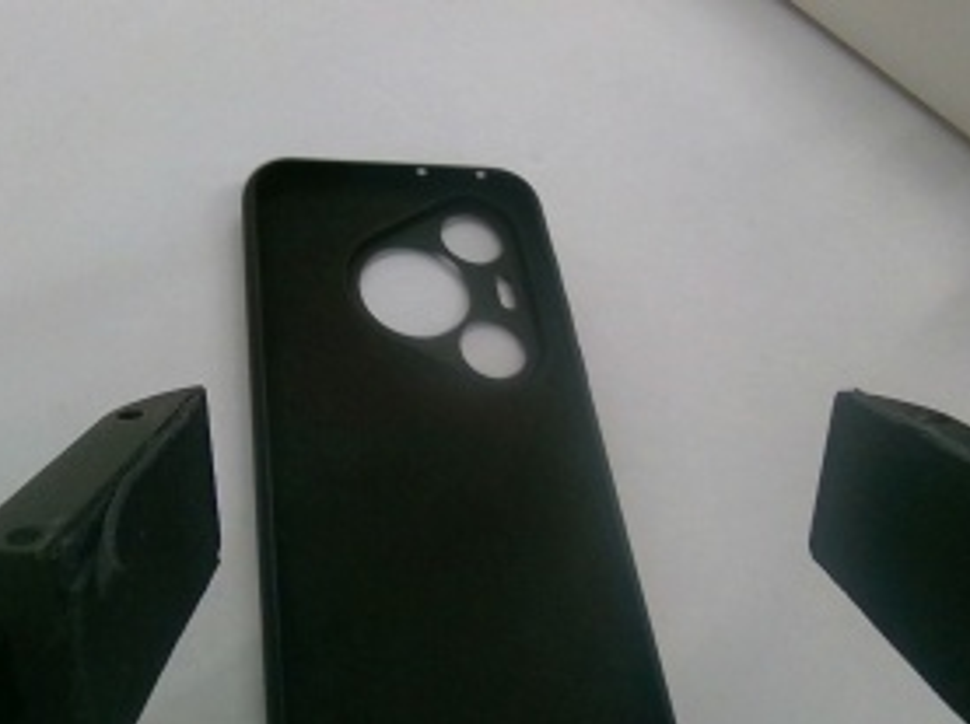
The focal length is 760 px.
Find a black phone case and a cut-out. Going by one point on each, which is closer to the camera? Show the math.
Black phone case: pixel (470, 722), depth: about 14.8 cm
Cut-out: pixel (414, 295), depth: about 19.8 cm
Depths: 14.8 < 19.8
Answer: black phone case
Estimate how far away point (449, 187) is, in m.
0.21
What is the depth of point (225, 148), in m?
0.21
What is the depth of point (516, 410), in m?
0.19
